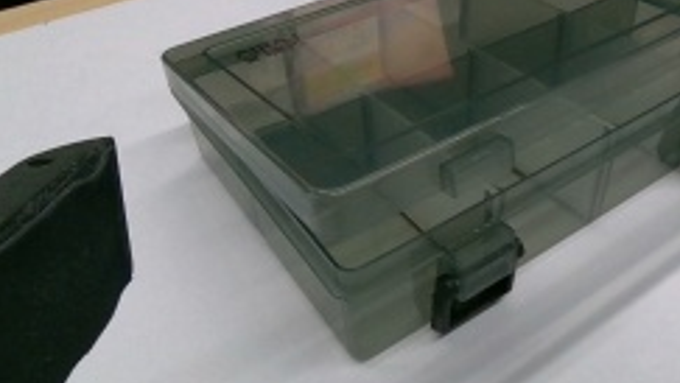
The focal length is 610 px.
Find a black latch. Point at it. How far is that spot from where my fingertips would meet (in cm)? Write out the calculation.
Where the fingertips would meet: at (434, 167), depth ≈ 11.2 cm
Black latch: at (477, 275), depth ≈ 16.3 cm
Ahead = object depth − fingertip depth = 16.3 − 11.2 = 5.1 cm
Right of the fingertips ≈ 1.6 cm
Down from the fingertips ≈ 3.0 cm
Total distance = √(ahead² + right² + down²) = √(5.1² + 1.6² + 3.0²) = 6.1 cm
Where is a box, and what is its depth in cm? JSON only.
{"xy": [468, 102], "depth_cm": 23.6}
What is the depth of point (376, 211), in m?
0.15
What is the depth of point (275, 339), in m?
0.18
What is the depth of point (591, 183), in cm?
19.6
